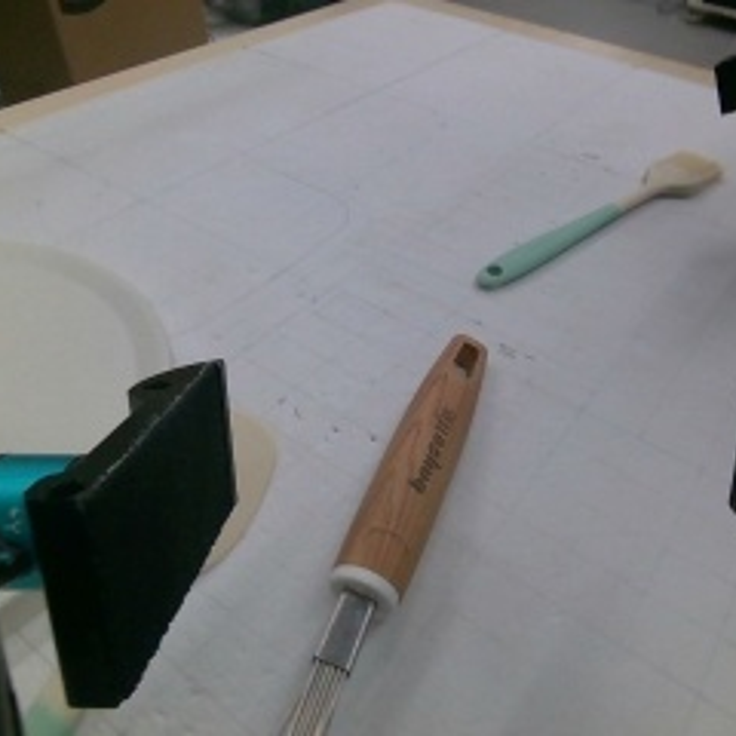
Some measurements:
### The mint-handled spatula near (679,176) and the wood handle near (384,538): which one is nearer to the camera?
The wood handle.

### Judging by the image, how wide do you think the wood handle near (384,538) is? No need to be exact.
About 2 cm.

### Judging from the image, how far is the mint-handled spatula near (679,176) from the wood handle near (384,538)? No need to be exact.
About 31 cm.

